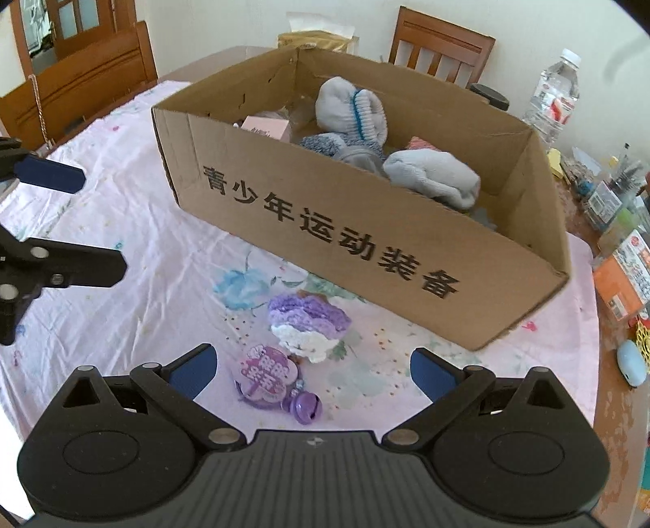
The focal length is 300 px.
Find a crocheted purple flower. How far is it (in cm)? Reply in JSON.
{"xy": [308, 314], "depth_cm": 17.2}
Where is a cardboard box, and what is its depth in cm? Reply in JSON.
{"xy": [416, 257], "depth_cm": 16.4}
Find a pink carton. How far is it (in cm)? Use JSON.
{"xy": [276, 129], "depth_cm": 22.9}
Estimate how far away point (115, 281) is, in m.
0.124
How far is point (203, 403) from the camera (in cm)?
17.1
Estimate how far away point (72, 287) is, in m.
0.203
